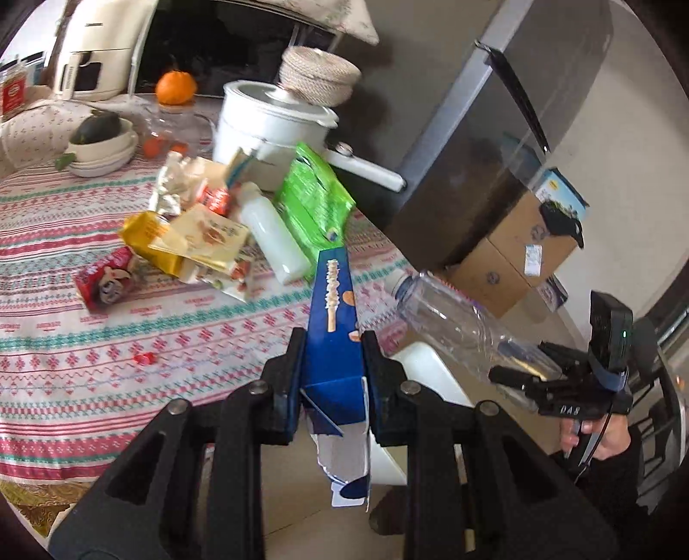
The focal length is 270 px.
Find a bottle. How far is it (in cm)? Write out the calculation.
Pixel: (288, 261)
Edges: (256, 241), (284, 223)
Size in pixels = √((284 - 256)² + (241 - 223)²) = 33 px
Physical size ≈ 4.6 cm
Distance from the camera = focal length × physical size / size in pixels = 270 × 4.6 / 33 = 37.6 cm
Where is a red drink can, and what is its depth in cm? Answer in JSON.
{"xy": [108, 278], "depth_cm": 20.5}
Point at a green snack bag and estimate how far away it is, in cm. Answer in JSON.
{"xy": [314, 205], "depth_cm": 36.0}
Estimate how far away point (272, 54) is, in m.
0.45
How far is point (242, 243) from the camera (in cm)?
34.7
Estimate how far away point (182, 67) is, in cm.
36.7
